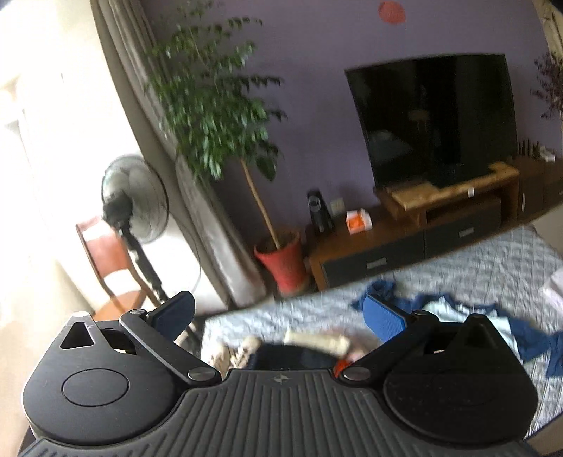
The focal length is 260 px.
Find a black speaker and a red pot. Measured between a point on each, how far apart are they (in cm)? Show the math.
Black speaker: pixel (323, 224), depth ≈ 141.6 cm
Red pot: pixel (286, 265), depth ≈ 130.4 cm
Difference across the image ≈ 29.4 cm
Depth difference = 141.6 - 130.4 = 11.2 cm
Total distance = √(difference across the image² + depth difference²) = √(29.4² + 11.2²) = 31.5 cm
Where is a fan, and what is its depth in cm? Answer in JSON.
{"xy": [133, 192], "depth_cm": 99.7}
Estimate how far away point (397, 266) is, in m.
1.283
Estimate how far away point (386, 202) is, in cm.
129.1
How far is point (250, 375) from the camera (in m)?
0.061
